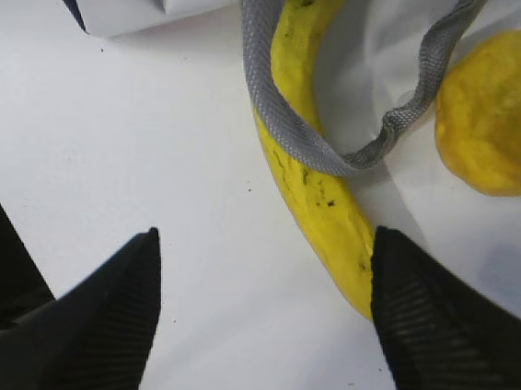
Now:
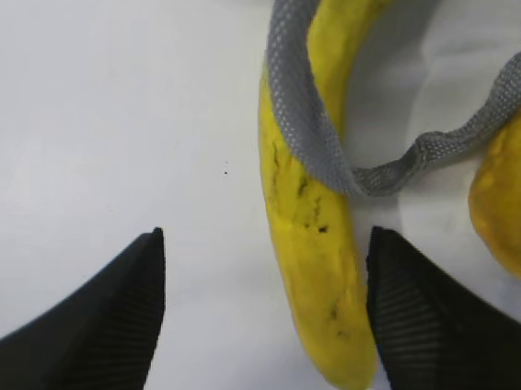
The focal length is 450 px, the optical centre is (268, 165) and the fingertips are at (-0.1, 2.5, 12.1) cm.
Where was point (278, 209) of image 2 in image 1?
[293, 198]
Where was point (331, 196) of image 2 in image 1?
[330, 177]
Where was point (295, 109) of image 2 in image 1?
[283, 127]
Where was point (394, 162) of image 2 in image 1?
[373, 141]
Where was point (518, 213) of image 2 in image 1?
[464, 144]
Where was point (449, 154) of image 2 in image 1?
[411, 121]
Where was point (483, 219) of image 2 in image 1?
[447, 158]
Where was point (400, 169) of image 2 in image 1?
[378, 144]
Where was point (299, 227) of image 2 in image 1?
[313, 207]
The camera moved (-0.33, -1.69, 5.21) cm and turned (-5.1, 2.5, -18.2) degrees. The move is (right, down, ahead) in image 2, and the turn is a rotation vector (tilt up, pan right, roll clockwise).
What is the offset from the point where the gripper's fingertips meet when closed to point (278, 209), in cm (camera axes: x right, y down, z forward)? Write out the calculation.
In image 1: (293, 198)
Lens distortion: small
Corrected for the turn = (293, 198) rotated by (5.1, -2.5, 18.2) degrees = (268, 162)
Shift in y = 162 - 209 = -47 px
Pixels from centre = 162 - 165 = -3 px
Depth = (focal length * move down - pixels from centre * move ahead) / shift = (450 * (-1.69) - (-3) * 5.21) / (-47) = (-760.5 - (-15.63)) / (-47) = -744.87 / (-47) = 15.8 cm
Right of the camera = (x - centre x) * depth / focal length = (278 - 268) * 15.8 / 450 = 0.4 cm
Down from the camera = (y - centre y) * depth / focal length = (209 - 165) * 15.8 / 450 = 1.5 cm
Offset = (right, down, depth) - fingertips = (0.4, 1.5, 15.8) - (-0.1, 2.5, 12.1) = (0.5, -1.0, 3.7) cm
Between the fingers? no
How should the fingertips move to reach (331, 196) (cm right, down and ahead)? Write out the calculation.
In image 1: (330, 177)
Lens distortion: small
Corrected for the turn = (330, 177) rotated by (5.1, -2.5, 18.2) degrees = (310, 153)
Shift in y = 153 - 196 = -43 px
Pixels from centre = 153 - 165 = -12 px
Depth = (focal length * move down - pixels from centre * move ahead) / shift = (450 * (-1.69) - (-12) * 5.21) / (-43) = (-760.5 - (-62.52)) / (-43) = -697.98 / (-43) = 16.2 cm
Right of the camera = (x - centre x) * depth / focal length = (331 - 268) * 16.2 / 450 = 2.3 cm
Down from the camera = (y - centre y) * depth / focal length = (196 - 165) * 16.2 / 450 = 1.1 cm
Offset = (right, down, depth) - fingertips = (2.3, 1.1, 16.2) - (-0.1, 2.5, 12.1) = (2.4, -1.4, 4.1) cm
Between the fingers? no
